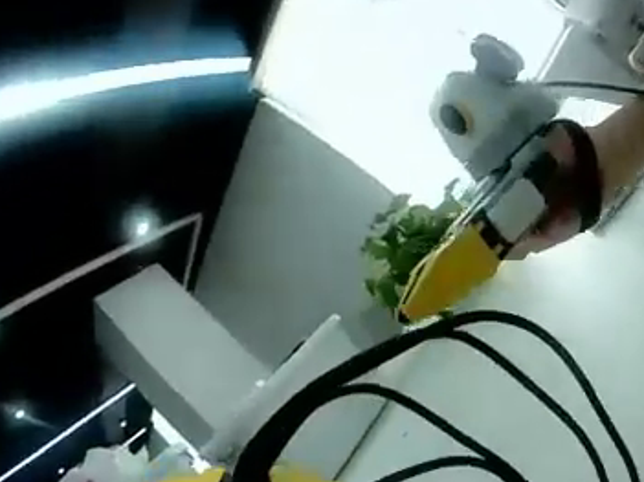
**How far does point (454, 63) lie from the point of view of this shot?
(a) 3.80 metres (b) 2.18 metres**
(b)

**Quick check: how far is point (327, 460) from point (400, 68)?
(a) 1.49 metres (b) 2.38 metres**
(b)

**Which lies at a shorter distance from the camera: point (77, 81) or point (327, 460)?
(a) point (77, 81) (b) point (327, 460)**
(b)

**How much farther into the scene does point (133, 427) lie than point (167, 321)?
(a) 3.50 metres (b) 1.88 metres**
(b)

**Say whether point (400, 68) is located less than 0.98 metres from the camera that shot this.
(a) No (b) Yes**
(a)

